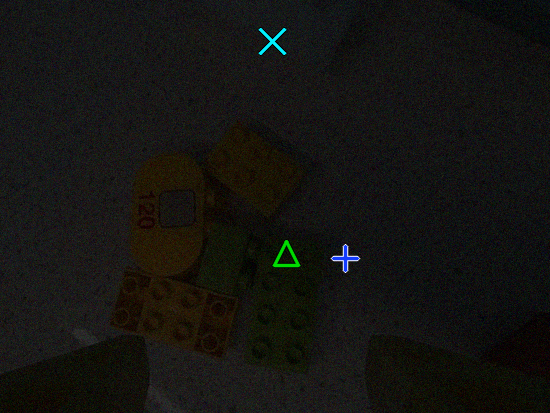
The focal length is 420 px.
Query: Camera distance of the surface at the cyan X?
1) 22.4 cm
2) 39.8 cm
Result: 1
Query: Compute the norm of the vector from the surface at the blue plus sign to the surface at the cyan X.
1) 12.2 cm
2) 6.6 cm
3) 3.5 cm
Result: 1
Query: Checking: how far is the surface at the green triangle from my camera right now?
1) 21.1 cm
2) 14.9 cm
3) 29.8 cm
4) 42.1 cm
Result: 1
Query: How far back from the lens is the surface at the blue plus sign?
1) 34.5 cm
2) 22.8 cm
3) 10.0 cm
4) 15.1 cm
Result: 2
